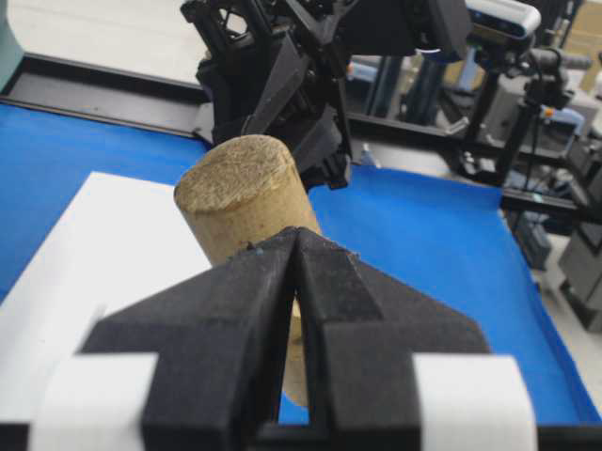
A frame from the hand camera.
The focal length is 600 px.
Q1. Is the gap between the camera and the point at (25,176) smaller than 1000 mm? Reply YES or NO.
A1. YES.

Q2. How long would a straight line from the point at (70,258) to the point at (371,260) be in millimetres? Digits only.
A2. 311

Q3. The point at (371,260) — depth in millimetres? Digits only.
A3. 669

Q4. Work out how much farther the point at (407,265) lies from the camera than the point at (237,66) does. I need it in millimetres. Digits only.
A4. 334

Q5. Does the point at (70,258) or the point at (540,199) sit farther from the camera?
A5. point at (540,199)

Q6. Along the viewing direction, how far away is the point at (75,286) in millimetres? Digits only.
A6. 115

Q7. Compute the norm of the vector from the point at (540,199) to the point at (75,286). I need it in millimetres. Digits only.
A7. 865

